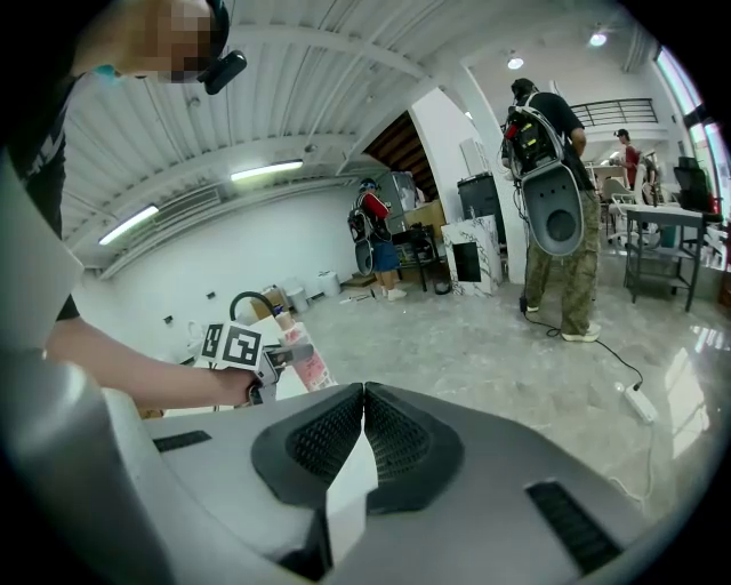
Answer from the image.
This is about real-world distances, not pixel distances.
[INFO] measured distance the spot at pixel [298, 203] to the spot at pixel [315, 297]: 231 cm
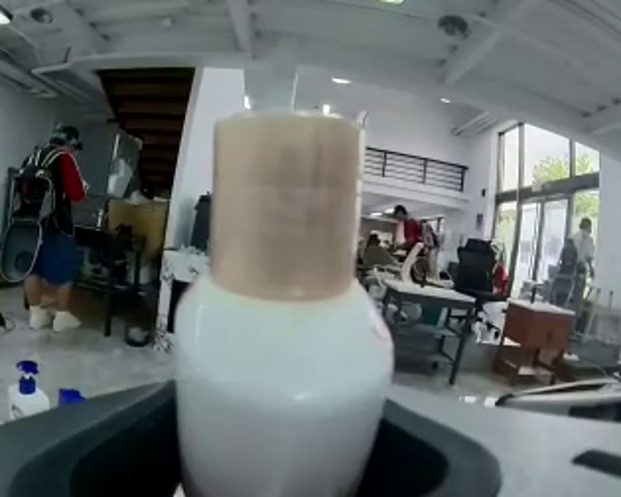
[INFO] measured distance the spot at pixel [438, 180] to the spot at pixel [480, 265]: 374 cm
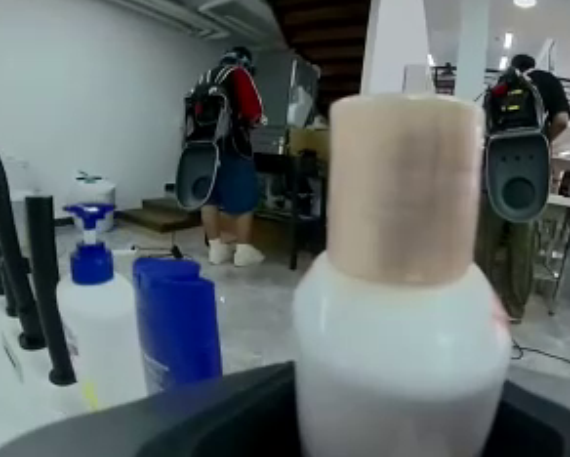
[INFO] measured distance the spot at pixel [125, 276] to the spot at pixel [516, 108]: 260 cm
